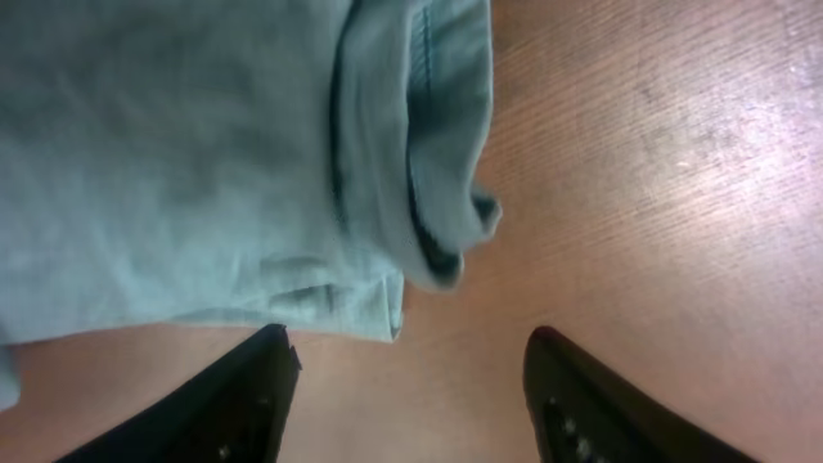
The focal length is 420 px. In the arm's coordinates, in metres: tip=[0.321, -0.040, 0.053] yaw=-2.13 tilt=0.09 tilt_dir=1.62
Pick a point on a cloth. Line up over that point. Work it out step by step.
Cloth: at (244, 136)
Spot straight below the gripper: (420, 252)
Offset right in the picture ≈ -0.058 m
Offset up in the picture ≈ 0.039 m
Picture right, in the arm's axes = (cos(yaw), sin(yaw)) = (cos(-2.13), sin(-2.13)) = (-0.531, -0.848)
Picture up, in the arm's axes = (-sin(yaw), cos(yaw)) = (0.848, -0.531)
Move = offset right * picture right + offset up * picture up = -0.058 * (-0.531, -0.848) + 0.039 * (0.848, -0.531) = (0.064, 0.028) m
New position = tip + move = (0.321, -0.040) + (0.064, 0.028) = (0.385, -0.012) m
Distance to move = sqrt(0.064^2 + 0.028^2) = 0.070 m
Already lined up (within 0.02 m)? 0.070 >= 0.02, so no
